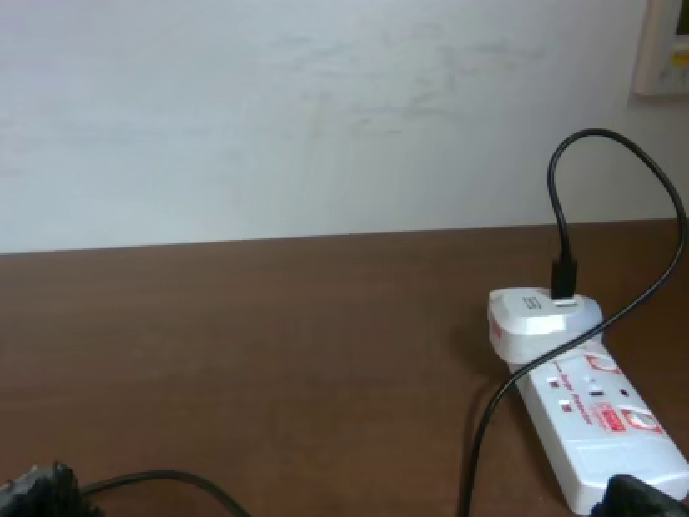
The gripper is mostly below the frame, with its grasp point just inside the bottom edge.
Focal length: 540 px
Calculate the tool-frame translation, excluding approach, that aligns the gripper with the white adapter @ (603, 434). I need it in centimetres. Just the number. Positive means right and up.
14.3, -12.2

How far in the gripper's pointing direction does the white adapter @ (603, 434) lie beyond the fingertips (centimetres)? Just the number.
17.1

